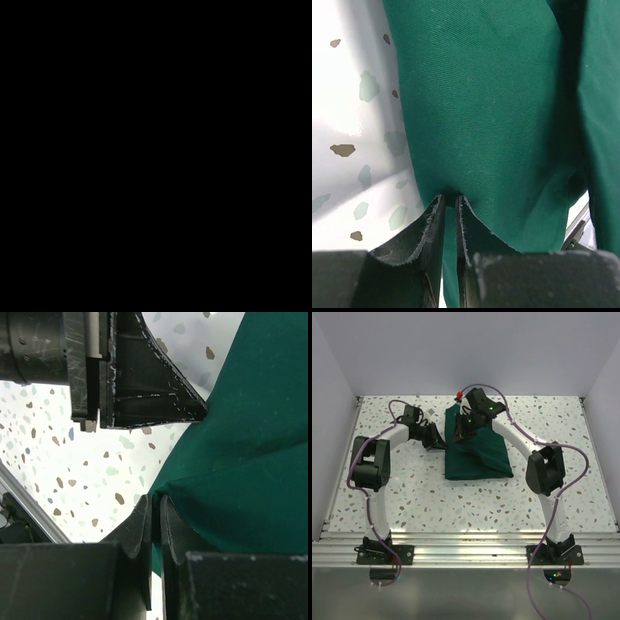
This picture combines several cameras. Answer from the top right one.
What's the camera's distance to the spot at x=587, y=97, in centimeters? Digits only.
20.9
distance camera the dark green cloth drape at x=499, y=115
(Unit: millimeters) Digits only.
150
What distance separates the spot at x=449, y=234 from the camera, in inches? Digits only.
6.3
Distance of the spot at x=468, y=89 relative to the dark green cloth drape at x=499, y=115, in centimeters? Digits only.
2.8
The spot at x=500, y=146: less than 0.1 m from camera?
Nope.
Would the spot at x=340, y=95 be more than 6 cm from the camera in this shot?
Yep.
